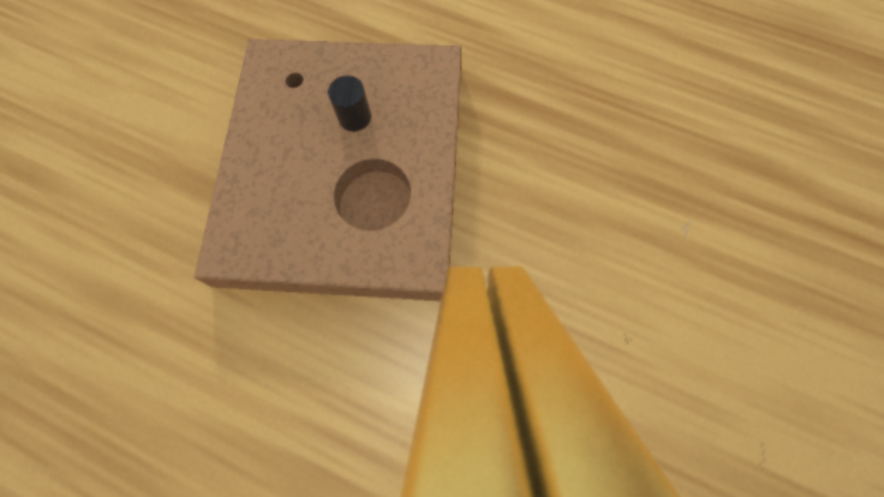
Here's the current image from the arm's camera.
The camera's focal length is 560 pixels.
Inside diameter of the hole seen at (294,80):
5 millimeters
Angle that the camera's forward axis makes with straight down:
16°
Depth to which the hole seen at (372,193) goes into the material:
9 millimeters
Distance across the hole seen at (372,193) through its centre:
22 millimeters
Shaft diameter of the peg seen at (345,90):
10 millimeters
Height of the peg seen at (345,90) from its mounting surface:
14 millimeters
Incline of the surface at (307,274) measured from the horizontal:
1°
